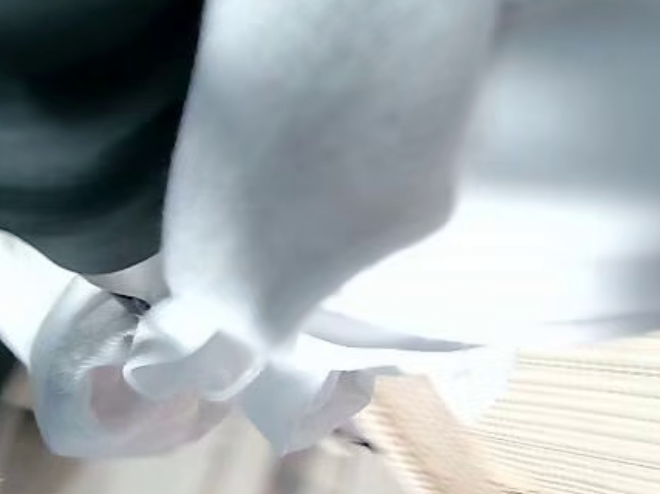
The distance from the camera to the spot at column 381, row 125 comes out to 0.071 m.
The spot at column 36, row 102 lies at roughly 0.054 m from the camera.
The spot at column 356, row 153 is at a depth of 0.069 m.
The photo places the spot at column 568, row 90 at a depth of 0.071 m.
